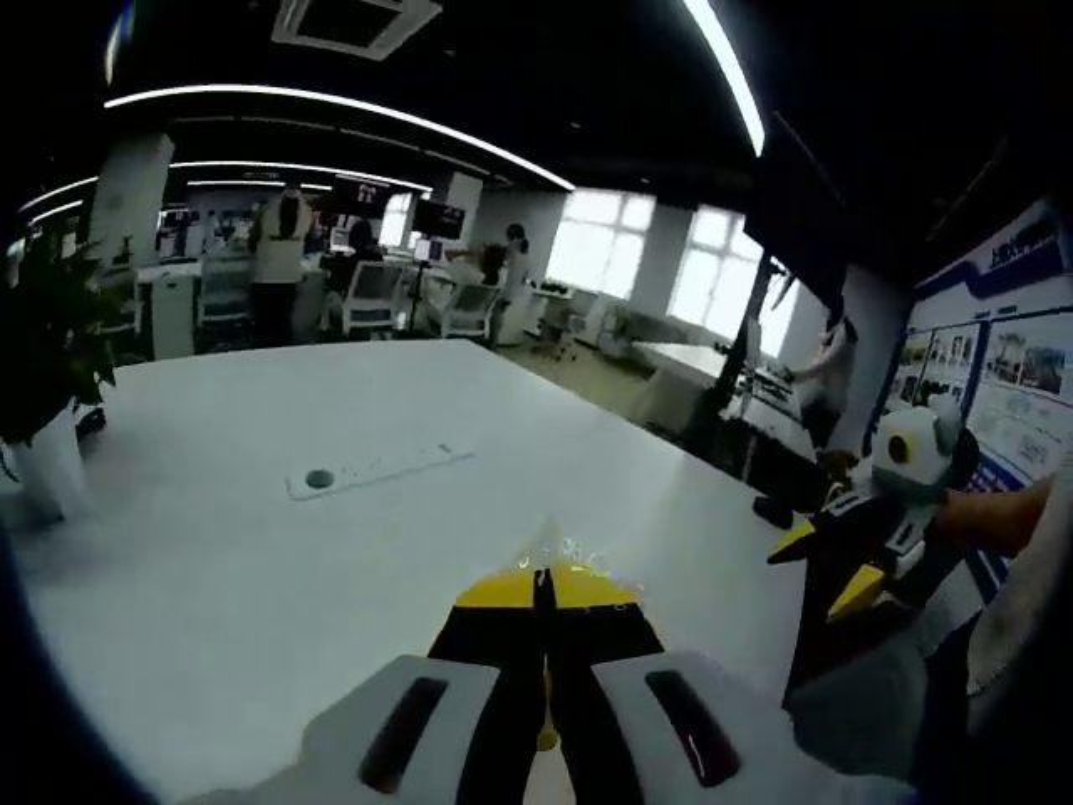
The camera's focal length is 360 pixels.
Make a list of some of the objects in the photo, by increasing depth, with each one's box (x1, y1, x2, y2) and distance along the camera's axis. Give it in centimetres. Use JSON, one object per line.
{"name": "white desk", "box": [635, 342, 815, 461], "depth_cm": 209.9}
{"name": "white office chair", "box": [342, 262, 402, 335], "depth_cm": 240.3}
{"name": "computer monitor", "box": [315, 181, 392, 220], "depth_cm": 259.1}
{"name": "computer monitor", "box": [329, 226, 350, 252], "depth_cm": 261.0}
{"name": "white office chair", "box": [426, 283, 501, 339], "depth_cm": 291.4}
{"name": "computer monitor", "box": [412, 200, 464, 240], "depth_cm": 315.2}

